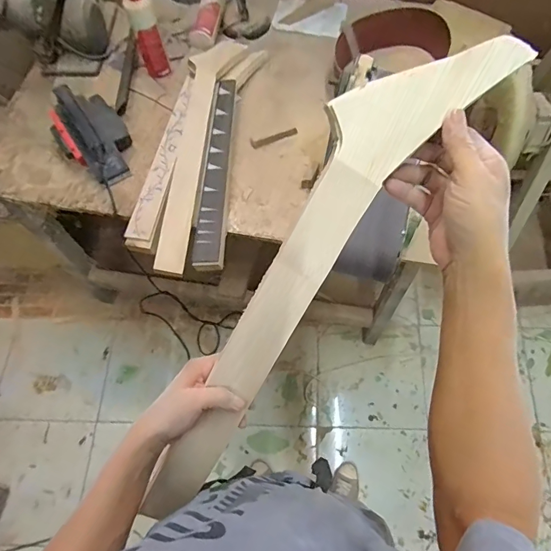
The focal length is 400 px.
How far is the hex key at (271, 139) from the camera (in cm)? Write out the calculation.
Endpoints: (251, 145), (297, 131)
Actual size ≈ 12.4 cm
Size in pixels = √((297 − 251)² + (145 − 131)²) = 48 px
Distance from the camera = focal length × actual size / size in pixels = 400 × 12.4 / 48 = 103.3 cm
